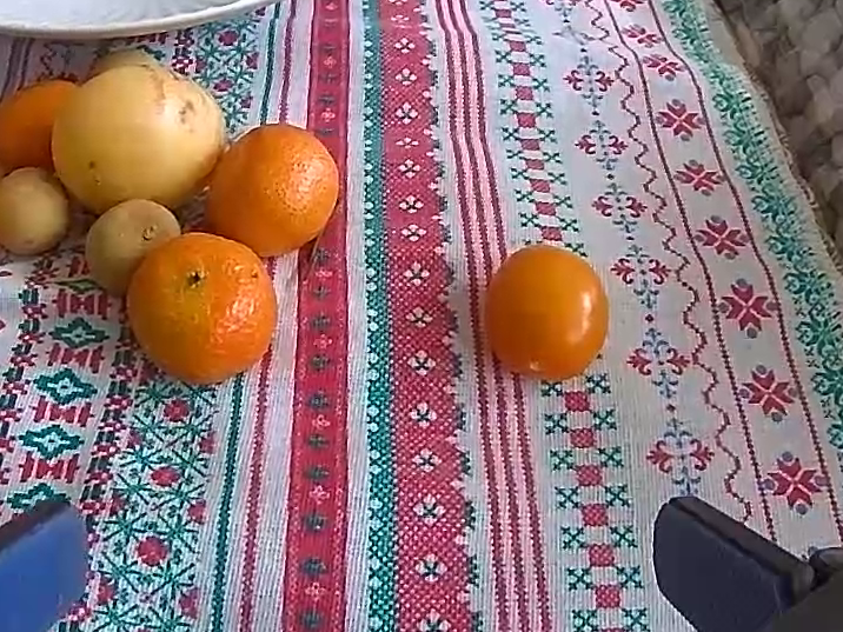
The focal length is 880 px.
Compared with the spot now at the image centre, does the blemished yellow fruit seen at x=138, y=131 slip out of the picture earlier or later when the camera turns right?
=> earlier
Which direction, right or left, would you tug the small tan round fruit seen at x=131, y=227 to get it nearer the middle of the image?
=> right
